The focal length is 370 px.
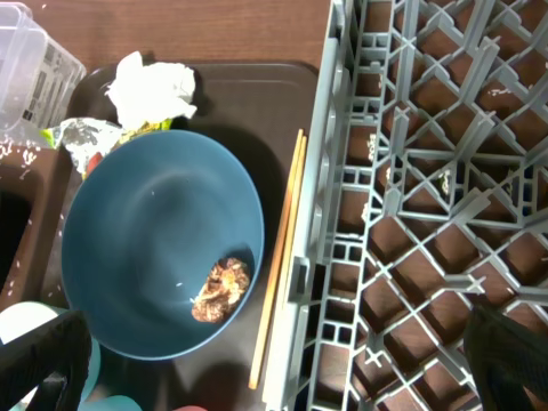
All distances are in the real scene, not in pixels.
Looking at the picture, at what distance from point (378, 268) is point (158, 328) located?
0.681 feet

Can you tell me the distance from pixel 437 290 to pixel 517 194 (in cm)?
9.8

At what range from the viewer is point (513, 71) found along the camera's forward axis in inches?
11.76

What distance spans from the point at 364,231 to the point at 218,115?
19.2cm

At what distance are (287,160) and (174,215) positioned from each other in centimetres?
12.7

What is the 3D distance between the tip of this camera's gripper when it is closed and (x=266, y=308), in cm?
24.3

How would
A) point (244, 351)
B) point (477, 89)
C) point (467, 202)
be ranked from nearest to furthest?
point (467, 202) → point (477, 89) → point (244, 351)

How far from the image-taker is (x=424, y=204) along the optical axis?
0.310 meters

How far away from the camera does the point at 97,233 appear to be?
0.374 m

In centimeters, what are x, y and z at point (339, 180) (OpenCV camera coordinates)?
(5.6, -2.1, 31.8)

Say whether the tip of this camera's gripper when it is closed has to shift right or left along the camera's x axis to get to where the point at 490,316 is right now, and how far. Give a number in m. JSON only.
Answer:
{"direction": "right", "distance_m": 0.048}

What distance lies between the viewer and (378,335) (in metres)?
0.296

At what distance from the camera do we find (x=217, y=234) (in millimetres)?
360

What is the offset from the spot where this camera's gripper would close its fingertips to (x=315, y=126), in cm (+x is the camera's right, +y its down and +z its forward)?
(2.8, -8.9, 16.0)

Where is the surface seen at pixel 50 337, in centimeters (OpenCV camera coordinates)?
(-4.7, 2.8, 7.8)

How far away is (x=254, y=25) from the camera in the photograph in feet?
1.329

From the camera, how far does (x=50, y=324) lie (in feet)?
0.264

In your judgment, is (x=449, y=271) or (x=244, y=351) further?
(x=244, y=351)

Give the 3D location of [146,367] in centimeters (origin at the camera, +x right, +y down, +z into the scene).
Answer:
(-12.1, 15.4, 35.4)

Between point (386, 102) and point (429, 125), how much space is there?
0.046 m

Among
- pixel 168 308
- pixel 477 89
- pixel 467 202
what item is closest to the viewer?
pixel 467 202

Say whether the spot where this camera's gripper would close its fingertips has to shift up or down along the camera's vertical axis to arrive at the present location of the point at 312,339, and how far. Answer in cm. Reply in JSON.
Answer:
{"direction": "down", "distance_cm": 7.4}

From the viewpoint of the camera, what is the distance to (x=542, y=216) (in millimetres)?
276

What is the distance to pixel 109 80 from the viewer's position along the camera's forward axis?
17.20 inches

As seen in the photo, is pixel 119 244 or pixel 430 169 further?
pixel 119 244

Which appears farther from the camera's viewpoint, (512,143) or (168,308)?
(168,308)

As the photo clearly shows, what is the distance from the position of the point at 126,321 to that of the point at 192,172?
0.154m
